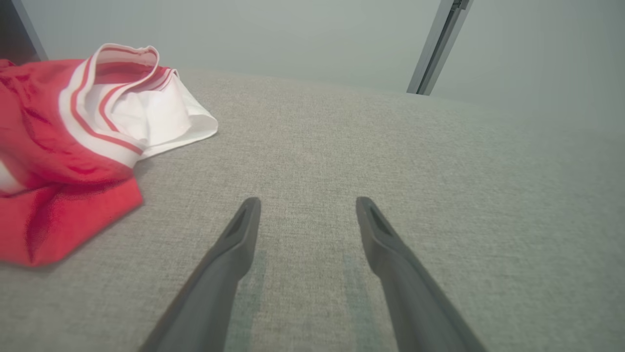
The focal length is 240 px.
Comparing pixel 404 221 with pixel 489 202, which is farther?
pixel 489 202

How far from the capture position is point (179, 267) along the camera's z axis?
113 millimetres

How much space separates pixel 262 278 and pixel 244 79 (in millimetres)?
267

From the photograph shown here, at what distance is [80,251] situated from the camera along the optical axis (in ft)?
0.370

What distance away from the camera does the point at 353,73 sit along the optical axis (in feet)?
1.998

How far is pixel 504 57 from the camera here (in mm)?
581

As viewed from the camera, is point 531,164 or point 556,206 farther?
point 531,164

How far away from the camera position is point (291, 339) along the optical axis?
0.099 m

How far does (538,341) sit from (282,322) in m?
0.122

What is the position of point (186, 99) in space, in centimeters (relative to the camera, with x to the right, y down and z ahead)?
(-10.7, -6.1, 20.6)

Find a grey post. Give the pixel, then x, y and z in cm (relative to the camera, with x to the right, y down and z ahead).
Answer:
[434, 48], at (30.2, -30.1, 58.6)

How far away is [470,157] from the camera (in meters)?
0.213

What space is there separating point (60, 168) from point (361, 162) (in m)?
0.179

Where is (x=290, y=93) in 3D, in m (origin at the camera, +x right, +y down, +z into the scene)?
(-0.025, -0.091, 0.284)

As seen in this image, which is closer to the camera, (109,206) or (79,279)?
(79,279)

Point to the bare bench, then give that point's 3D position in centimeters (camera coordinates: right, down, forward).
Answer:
[313, 127], at (0.1, -4.0, 22.1)

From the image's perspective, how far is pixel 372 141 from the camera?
21.3 cm

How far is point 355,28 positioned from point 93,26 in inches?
23.65

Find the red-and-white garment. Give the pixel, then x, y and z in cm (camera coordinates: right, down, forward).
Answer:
[73,127], at (-13.6, -2.5, 13.3)

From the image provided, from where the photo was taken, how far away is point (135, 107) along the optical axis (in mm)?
191
